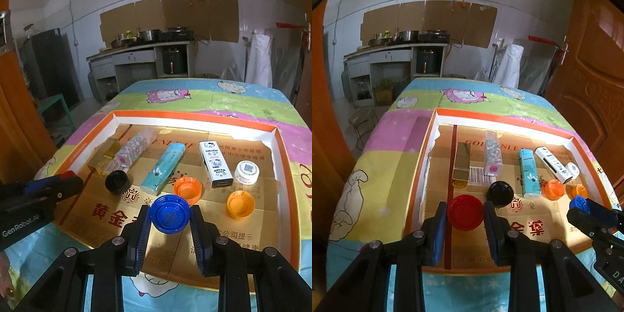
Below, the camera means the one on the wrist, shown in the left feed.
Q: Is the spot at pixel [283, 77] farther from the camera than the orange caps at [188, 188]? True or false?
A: true
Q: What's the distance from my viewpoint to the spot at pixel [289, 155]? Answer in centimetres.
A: 19.6 centimetres, roughly.
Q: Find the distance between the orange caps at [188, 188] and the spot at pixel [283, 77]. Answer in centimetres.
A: It's about 150.9 centimetres.
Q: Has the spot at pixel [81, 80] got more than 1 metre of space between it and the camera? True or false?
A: true
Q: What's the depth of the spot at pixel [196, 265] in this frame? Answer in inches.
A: That's 4.7 inches.
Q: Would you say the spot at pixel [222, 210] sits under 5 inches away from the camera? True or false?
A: false
